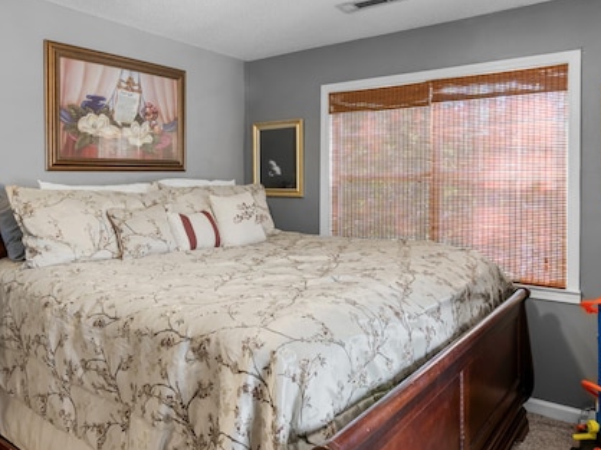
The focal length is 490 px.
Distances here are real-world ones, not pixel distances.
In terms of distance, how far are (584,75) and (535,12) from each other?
1.66 ft

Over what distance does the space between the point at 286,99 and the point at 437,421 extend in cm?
299

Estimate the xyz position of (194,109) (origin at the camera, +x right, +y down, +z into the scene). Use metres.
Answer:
(-0.84, -0.93, 3.91)

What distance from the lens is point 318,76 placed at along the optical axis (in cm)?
394

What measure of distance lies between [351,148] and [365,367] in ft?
8.35

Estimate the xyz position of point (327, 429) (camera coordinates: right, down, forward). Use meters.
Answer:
(0.07, 0.52, 1.31)

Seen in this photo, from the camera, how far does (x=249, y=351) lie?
1309 millimetres

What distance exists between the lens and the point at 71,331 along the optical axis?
74.3 inches

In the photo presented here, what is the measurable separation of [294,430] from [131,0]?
2.71 metres

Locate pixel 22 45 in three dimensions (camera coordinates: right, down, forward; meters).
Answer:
(-1.62, -1.05, 2.85)

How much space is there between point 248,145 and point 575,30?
2.65 m

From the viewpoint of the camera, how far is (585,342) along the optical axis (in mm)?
2904

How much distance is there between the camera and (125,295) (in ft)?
6.08

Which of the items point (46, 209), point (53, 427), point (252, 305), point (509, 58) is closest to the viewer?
point (252, 305)

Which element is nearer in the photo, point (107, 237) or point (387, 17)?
point (107, 237)

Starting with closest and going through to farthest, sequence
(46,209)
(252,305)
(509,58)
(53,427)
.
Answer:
1. (252,305)
2. (53,427)
3. (46,209)
4. (509,58)

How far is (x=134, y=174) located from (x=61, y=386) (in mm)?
1884

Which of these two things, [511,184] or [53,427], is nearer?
[53,427]

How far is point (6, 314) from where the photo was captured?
2.29 m

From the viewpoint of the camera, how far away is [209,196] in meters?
3.32

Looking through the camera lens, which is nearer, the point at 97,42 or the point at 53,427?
the point at 53,427

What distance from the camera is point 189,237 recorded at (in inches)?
116

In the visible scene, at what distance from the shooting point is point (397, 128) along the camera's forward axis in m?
3.57
